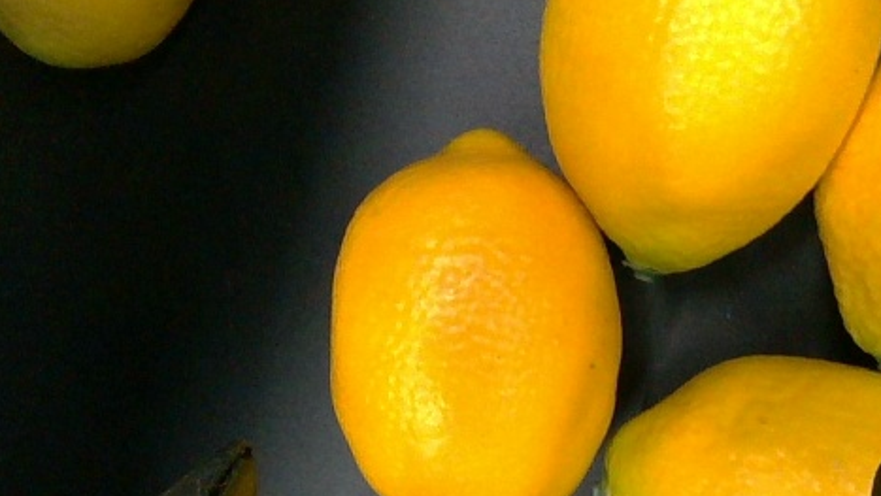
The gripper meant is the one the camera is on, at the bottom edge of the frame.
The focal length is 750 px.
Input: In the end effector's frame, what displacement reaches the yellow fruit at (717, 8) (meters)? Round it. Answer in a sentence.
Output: In the tool frame, the yellow fruit at (717, 8) is offset from the fingertips by 0.03 metres to the right, 0.05 metres up and 0.05 metres forward.
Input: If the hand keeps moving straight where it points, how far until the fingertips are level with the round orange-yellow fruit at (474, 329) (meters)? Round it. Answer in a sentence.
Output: In the gripper's forward direction, the gap from the tips to the round orange-yellow fruit at (474, 329) measures 0.04 metres.
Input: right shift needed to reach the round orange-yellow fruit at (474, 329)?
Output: no
